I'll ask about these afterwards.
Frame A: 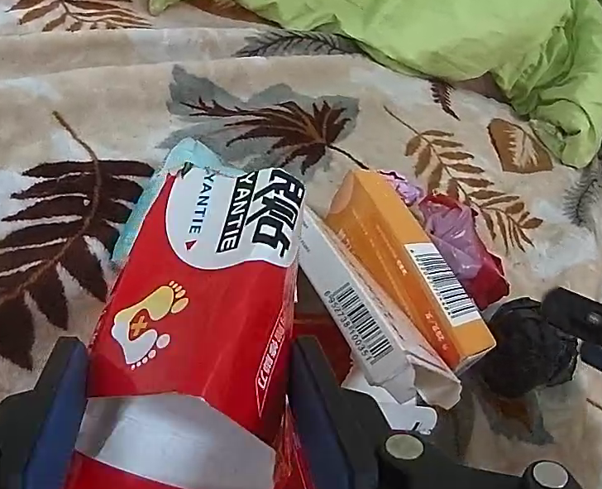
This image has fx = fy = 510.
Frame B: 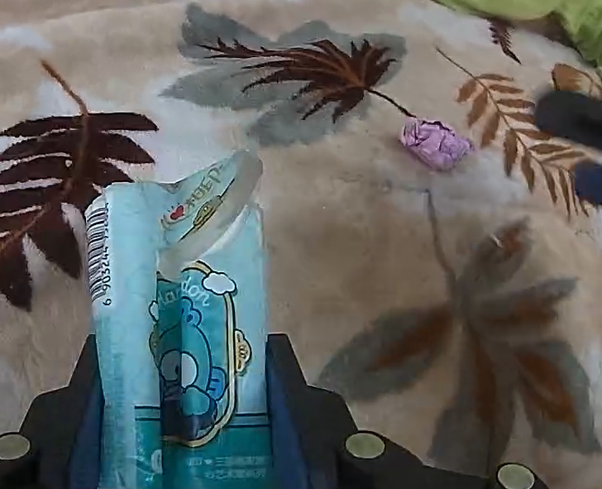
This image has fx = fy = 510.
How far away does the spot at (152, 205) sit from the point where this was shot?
I'd estimate 11.3 centimeters.
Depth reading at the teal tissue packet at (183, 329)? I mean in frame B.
The teal tissue packet at (183, 329) sits about 10.5 centimeters away.
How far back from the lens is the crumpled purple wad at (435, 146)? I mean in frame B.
It's about 25.7 centimeters away.
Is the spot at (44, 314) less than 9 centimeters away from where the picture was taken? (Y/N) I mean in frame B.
N
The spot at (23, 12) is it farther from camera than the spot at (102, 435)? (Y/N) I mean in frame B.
Y
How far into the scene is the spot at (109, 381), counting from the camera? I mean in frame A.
Looks like 9.8 centimeters.
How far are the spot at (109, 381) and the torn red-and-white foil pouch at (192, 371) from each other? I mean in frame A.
Looks like 2.0 centimeters.
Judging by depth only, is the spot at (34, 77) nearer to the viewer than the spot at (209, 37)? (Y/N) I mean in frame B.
Y
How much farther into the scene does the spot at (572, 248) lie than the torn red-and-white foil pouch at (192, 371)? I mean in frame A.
Roughly 30.3 centimeters farther from the camera.
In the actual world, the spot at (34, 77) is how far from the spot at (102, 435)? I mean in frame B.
I'd say 16.9 centimeters.
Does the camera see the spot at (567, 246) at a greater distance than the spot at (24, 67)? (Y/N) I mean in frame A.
Y
